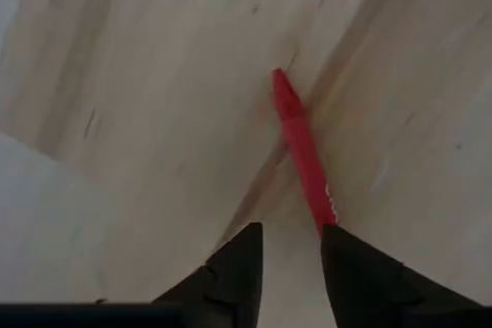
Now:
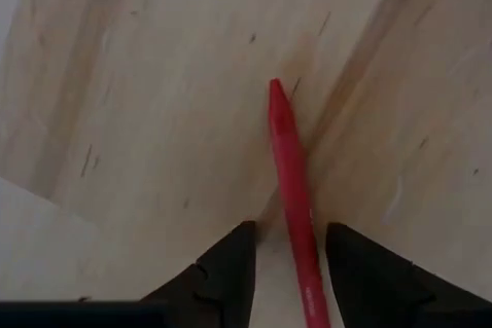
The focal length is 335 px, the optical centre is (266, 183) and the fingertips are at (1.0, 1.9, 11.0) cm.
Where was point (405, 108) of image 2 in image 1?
[391, 87]
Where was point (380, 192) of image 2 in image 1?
[367, 164]
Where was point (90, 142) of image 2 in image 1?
[94, 105]
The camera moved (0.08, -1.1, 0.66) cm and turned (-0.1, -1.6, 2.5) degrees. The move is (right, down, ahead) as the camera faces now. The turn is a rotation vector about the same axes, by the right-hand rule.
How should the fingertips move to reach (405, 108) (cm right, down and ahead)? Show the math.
Same point in image 1: (391, 87)
Lens distortion: small
Without the rotation = (391, 87) rotated by (0.1, 1.6, -2.5) degrees = (397, 80)
Disparity in y = 80 - 108 = -28 px
Pixels from centre = 80 - 183 = -103 px
Depth = (focal length * move down - pixels from centre * move ahead) / disparity = (335 * (-1.1) - (-103) * 0.66) / (-28) = (-368.5 - (-67.98)) / (-28) = -300.52 / (-28) = 10.7 cm
Right of the camera = (x - centre x) * depth / focal length = (405 - 266) * 10.7 / 335 = 4.4 cm
Down from the camera = (y - centre y) * depth / focal length = (108 - 183) * 10.7 / 335 = -2.4 cm
From the fingertips = (right, down, depth) - fingertips = (4.4, -2.4, 10.7) - (1.0, 1.9, 11.0) = (3.4, -4.3, -0.3) cm
Between the fingers? no
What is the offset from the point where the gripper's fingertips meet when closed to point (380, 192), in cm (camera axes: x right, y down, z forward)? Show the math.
Same point in image 1: (367, 164)
Lens distortion: small
Without the rotation = (367, 164) rotated by (0.1, 1.6, -2.5) degrees = (376, 159)
Disparity in y = 159 - 192 = -33 px
Pixels from centre = 159 - 183 = -24 px
Depth = (focal length * move down - pixels from centre * move ahead) / disparity = (335 * (-1.1) - (-24) * 0.66) / (-33) = (-368.5 - (-15.84)) / (-33) = -352.66 / (-33) = 10.7 cm
Right of the camera = (x - centre x) * depth / focal length = (380 - 266) * 10.7 / 335 = 3.6 cm
Down from the camera = (y - centre y) * depth / focal length = (192 - 183) * 10.7 / 335 = 0.3 cm
From the fingertips = (right, down, depth) - fingertips = (3.6, 0.3, 10.7) - (1.0, 1.9, 11.0) = (2.6, -1.6, -0.3) cm
Between the fingers? maybe
